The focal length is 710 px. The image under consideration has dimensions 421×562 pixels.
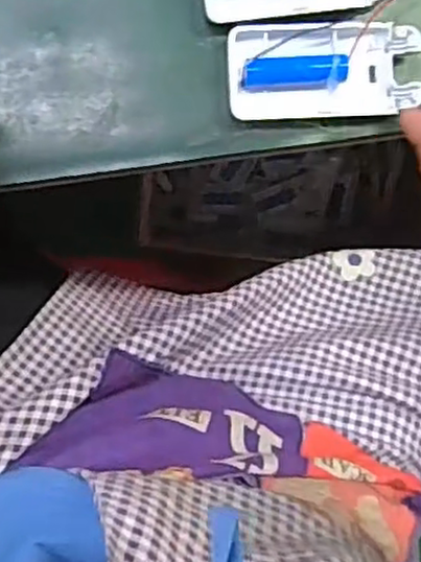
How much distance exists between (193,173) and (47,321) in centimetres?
42.3

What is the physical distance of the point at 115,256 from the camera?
0.926 metres

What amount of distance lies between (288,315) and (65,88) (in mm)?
332

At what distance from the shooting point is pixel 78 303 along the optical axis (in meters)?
0.581

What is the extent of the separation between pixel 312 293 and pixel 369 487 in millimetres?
174

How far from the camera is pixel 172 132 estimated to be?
1.131 feet

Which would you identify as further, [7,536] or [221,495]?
[221,495]

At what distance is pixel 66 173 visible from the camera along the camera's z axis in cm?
33.9

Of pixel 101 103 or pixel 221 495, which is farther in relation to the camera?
pixel 221 495

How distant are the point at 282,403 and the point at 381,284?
6.01 inches

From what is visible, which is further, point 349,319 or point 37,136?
point 349,319

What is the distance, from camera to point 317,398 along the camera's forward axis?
56.4 centimetres

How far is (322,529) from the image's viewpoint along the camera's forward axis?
42.1 cm

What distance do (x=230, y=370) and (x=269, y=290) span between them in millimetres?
80

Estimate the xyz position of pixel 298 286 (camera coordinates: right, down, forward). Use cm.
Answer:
(7.5, 0.3, 62.5)

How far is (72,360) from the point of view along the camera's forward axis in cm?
53.7

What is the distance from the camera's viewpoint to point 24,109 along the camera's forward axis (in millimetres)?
335

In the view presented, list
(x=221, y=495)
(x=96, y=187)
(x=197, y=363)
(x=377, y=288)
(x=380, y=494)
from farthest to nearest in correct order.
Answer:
(x=96, y=187) > (x=377, y=288) > (x=197, y=363) > (x=380, y=494) > (x=221, y=495)

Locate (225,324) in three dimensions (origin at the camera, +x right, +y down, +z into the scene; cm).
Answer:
(1.1, 3.4, 58.4)

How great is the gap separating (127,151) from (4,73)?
0.071m

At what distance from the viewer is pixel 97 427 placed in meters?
0.470

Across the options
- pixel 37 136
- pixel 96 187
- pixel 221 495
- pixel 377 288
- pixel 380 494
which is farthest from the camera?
pixel 96 187

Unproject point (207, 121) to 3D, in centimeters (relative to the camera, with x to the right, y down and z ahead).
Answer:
(-0.2, -7.9, 34.6)
